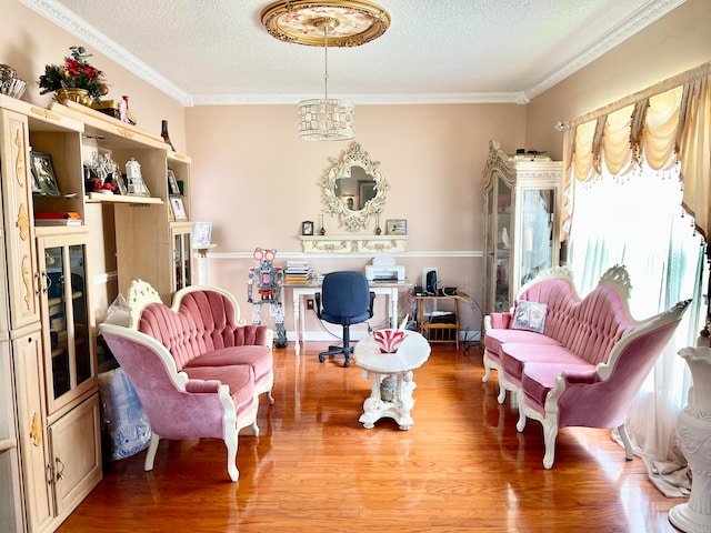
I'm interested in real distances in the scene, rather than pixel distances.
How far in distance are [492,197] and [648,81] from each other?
209 cm

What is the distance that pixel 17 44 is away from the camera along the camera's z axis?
2.72m

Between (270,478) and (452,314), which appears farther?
(452,314)

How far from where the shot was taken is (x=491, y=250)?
5.21 m

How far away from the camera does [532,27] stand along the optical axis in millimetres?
3375

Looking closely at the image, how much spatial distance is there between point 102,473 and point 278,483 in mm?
1062

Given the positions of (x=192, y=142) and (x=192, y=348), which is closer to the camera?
(x=192, y=348)

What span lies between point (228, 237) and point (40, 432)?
3466 millimetres

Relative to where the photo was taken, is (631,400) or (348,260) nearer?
(631,400)

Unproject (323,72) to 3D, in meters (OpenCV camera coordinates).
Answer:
(-0.30, -1.84, 4.44)

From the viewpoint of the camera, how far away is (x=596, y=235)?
3848 millimetres

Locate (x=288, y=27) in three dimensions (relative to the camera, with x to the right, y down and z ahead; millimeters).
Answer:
(-466, -1661, 3244)

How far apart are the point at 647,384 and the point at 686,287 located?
2.48 feet

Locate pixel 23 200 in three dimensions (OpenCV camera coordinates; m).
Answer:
(-1.49, -0.30, 2.10)

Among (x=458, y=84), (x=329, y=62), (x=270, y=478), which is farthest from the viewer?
(x=458, y=84)

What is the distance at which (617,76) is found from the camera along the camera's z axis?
11.6 feet

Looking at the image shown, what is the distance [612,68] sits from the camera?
3.59 m

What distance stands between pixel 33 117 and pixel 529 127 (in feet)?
15.7

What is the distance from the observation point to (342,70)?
4367 mm

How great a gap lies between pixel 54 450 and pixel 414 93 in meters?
4.61

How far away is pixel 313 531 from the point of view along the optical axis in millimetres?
2291

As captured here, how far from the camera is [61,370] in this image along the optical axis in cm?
240

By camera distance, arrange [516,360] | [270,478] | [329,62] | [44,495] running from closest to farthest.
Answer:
[44,495]
[270,478]
[516,360]
[329,62]
